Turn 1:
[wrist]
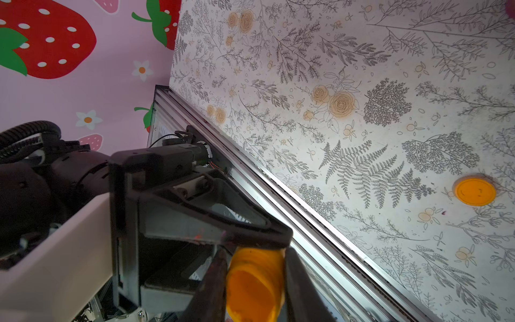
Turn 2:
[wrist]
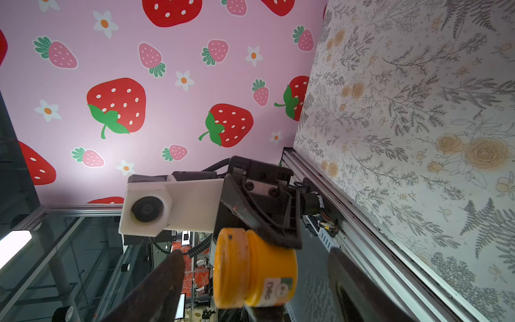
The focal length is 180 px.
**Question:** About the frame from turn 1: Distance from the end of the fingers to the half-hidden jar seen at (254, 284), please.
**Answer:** about 1.6 centimeters

